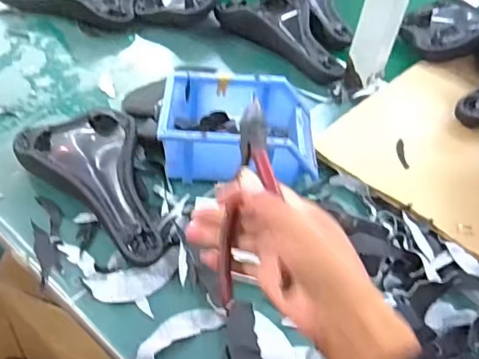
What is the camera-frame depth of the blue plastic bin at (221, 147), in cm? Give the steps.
Edges: (157, 128), (311, 128)
True span parallel to the image plane ≈ 18.5 cm
Apparent span = 311 − 157 = 154 px
Focal length ≈ 510 px
Depth = focal length × true span ÷ apparent span = 510 × 18.5 ÷ 154 = 61.3 cm
